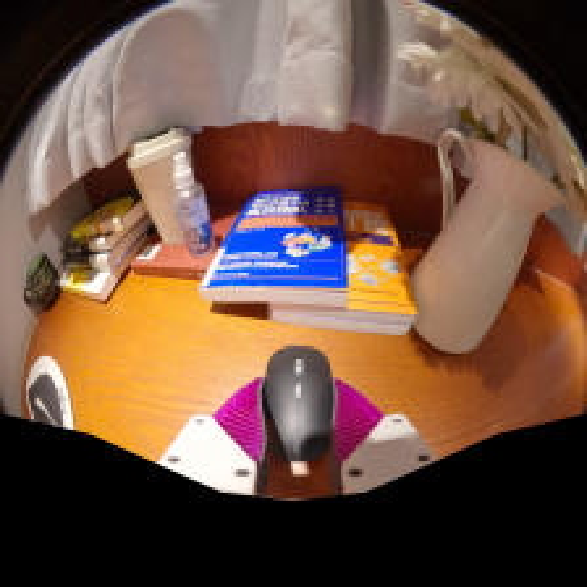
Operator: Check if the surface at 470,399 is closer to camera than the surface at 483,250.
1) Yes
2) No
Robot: 2
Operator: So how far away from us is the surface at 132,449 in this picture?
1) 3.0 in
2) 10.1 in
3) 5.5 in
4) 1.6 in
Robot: 3
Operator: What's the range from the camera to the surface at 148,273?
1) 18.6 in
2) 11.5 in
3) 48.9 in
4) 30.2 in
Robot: 2
